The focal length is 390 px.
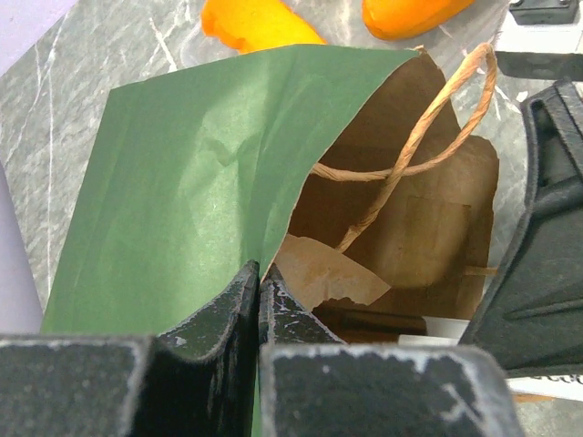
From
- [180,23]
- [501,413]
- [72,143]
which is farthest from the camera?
[72,143]

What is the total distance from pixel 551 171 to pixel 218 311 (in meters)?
0.14

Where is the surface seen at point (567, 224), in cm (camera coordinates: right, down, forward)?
(10.3, 0.2, 14.9)

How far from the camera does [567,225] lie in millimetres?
149

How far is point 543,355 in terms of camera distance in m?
0.16

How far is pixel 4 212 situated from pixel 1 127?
0.12m

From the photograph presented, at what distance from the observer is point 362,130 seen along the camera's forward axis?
0.19 m

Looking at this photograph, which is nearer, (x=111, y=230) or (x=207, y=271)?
(x=207, y=271)

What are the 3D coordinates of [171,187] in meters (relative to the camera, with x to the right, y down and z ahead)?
(-0.066, -0.017, 0.213)

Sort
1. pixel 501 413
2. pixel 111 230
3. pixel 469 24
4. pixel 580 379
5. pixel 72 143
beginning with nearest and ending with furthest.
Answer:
pixel 501 413 < pixel 580 379 < pixel 111 230 < pixel 469 24 < pixel 72 143

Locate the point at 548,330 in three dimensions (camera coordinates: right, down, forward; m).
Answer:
(0.100, 0.043, 0.154)

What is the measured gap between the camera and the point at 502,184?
29.7 cm

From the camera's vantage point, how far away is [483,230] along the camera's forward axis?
24.9 cm

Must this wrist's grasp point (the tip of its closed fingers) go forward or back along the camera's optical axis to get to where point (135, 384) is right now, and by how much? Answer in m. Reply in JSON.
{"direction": "back", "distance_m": 0.117}

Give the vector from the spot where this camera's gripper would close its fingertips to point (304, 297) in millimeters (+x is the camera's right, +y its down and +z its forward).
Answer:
(17, 16, 26)

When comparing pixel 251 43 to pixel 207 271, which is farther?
pixel 251 43

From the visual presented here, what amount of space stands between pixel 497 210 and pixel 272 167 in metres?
0.21

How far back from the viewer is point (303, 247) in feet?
0.54

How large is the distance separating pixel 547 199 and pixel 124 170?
23.7cm

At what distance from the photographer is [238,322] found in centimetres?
8.8

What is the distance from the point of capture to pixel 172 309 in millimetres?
185

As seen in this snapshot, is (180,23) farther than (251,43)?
Yes

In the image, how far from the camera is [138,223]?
9.00 inches

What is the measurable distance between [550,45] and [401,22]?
0.15 m

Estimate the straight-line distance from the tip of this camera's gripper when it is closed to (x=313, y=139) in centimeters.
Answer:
5.1

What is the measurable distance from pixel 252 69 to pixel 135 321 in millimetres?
143

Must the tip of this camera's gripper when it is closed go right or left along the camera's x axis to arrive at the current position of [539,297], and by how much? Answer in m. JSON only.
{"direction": "right", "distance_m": 0.109}
